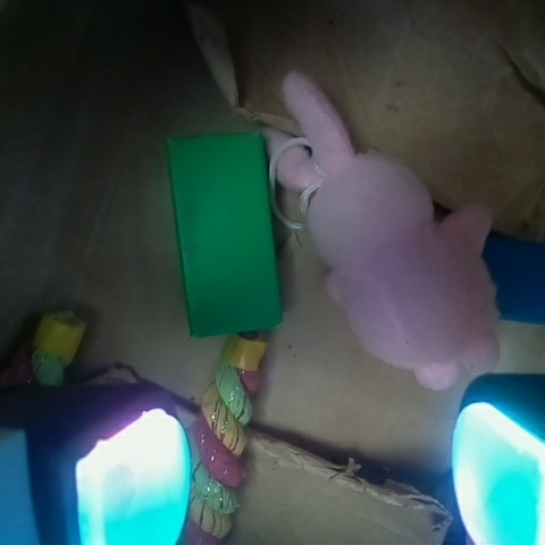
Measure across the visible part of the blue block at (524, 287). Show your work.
Real size ≈ 2.9 cm
Opposite edges: (520, 321), (531, 242)
Size in the image = √((531 − 520)² + (321 − 242)²) = 80 px
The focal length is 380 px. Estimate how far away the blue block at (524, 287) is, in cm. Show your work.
Depth = focal length × real size ÷ size in the image = 380 × 2.9 ÷ 80 = 13.8 cm
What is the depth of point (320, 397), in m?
0.141
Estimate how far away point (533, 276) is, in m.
0.134
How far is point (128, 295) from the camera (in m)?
0.127
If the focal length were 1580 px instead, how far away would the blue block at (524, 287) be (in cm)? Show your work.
Depth = focal length × real size ÷ size in the image = 1580 × 2.9 ÷ 80 = 57.3 cm
